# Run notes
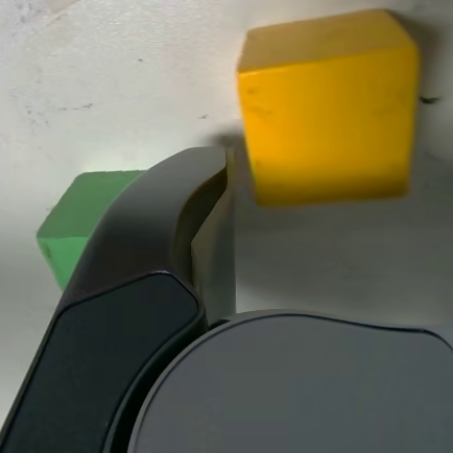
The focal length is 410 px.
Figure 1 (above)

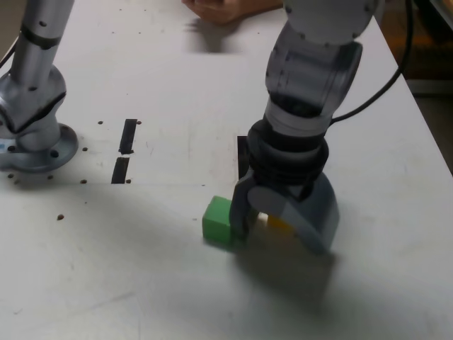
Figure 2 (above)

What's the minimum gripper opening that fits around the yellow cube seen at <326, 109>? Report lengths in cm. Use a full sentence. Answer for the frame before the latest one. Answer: From the image, the width of the yellow cube seen at <326, 109> is estimated at 4.2 centimeters.
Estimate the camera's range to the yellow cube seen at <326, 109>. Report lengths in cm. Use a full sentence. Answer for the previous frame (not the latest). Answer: Looking through the camera, the yellow cube seen at <326, 109> is about 10.0 centimeters away.
